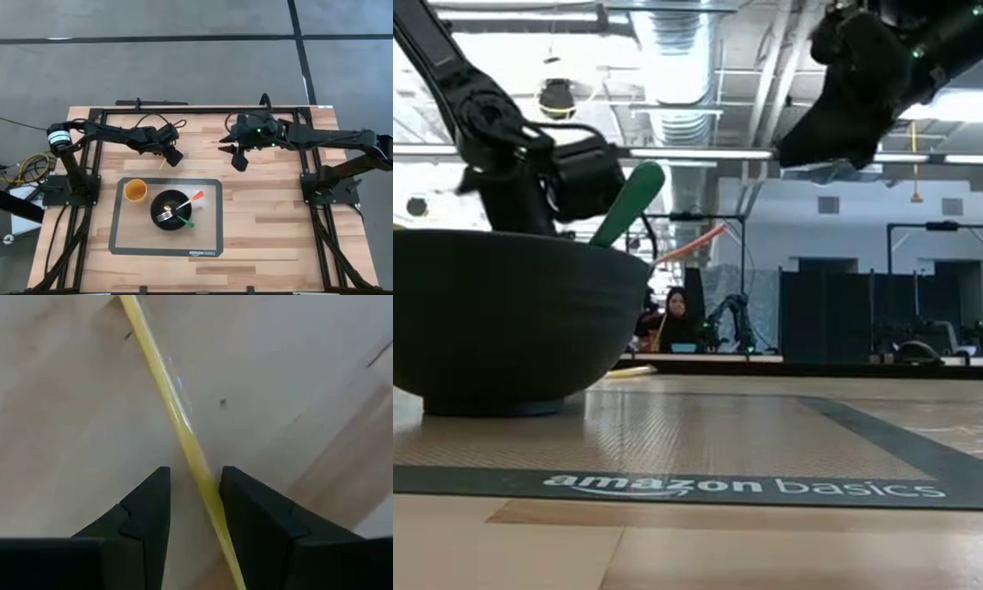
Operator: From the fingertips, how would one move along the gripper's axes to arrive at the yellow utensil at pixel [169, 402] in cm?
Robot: Left by 1.1 cm; up by 2.7 cm; forward by 1.6 cm.
